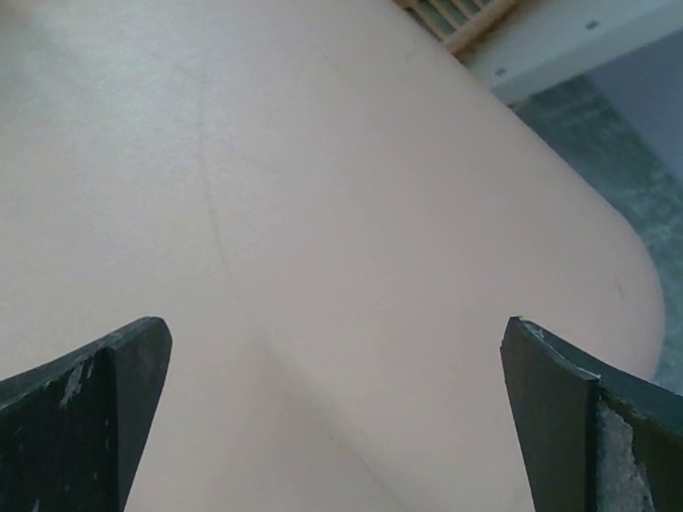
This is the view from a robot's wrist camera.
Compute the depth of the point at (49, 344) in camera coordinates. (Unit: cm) 20.7 cm
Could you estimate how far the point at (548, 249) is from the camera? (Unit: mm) 288 mm
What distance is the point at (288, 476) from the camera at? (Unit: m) 0.220 m
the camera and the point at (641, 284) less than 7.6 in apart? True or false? false
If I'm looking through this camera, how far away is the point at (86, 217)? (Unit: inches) 8.8 in
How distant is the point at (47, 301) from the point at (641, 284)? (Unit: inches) 10.9 in
